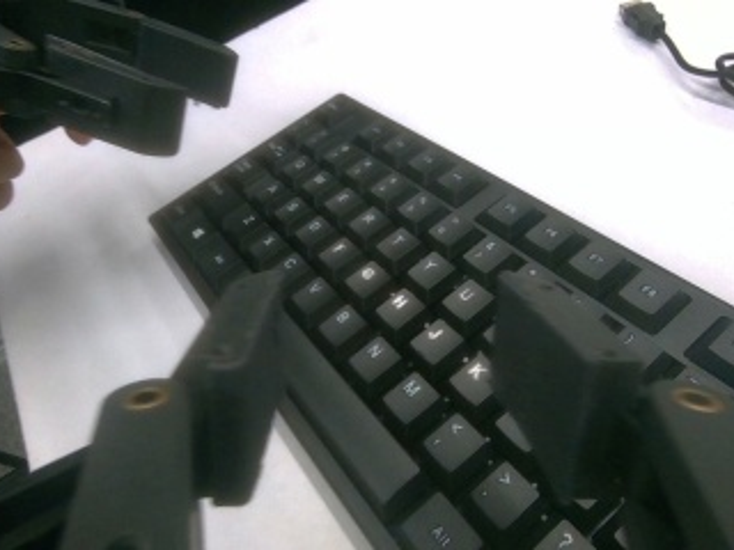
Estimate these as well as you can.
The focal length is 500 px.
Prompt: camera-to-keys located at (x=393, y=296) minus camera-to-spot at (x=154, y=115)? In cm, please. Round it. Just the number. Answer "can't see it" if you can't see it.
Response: 3

